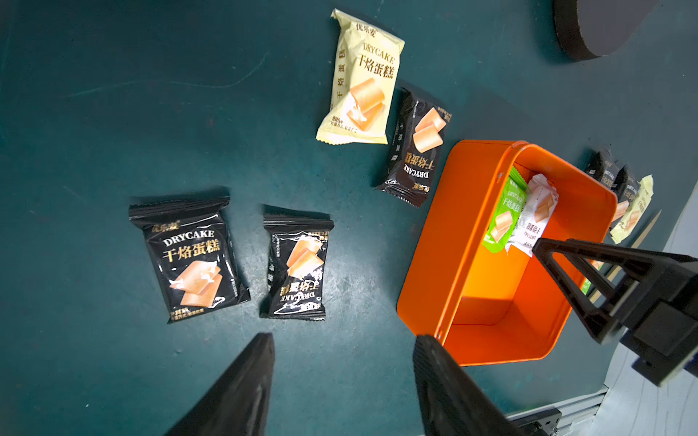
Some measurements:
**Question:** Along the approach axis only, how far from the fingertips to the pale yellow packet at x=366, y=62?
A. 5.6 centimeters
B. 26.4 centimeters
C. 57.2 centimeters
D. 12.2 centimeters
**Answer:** D

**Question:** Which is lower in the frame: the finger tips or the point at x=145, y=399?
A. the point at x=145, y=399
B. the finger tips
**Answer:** A

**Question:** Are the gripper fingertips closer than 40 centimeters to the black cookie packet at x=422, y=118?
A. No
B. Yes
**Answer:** B

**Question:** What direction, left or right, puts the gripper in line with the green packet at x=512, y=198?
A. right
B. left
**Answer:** A

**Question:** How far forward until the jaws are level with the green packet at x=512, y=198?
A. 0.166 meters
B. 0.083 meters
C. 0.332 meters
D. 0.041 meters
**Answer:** A

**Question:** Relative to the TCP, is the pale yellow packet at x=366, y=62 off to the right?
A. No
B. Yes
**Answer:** B

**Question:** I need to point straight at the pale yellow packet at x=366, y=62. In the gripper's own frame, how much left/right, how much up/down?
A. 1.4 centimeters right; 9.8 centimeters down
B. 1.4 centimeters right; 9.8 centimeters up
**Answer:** B

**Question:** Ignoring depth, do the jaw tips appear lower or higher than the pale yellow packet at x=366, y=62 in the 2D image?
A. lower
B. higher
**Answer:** A

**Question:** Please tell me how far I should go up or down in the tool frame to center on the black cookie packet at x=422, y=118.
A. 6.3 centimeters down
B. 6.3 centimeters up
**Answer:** B

